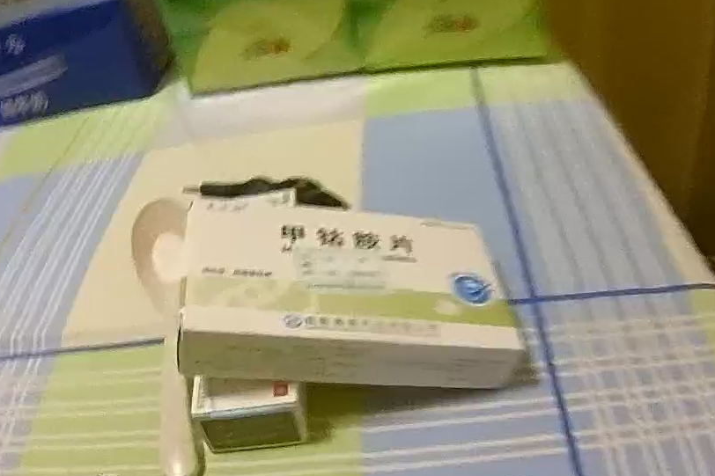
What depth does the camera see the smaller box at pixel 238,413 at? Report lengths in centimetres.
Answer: The depth is 23.1 centimetres.
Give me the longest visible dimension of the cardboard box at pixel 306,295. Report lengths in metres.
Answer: Estimated 0.120 metres.
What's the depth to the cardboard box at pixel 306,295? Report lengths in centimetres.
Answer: Roughly 22.7 centimetres.
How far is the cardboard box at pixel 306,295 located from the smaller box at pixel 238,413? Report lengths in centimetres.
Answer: It comes to 4.8 centimetres.
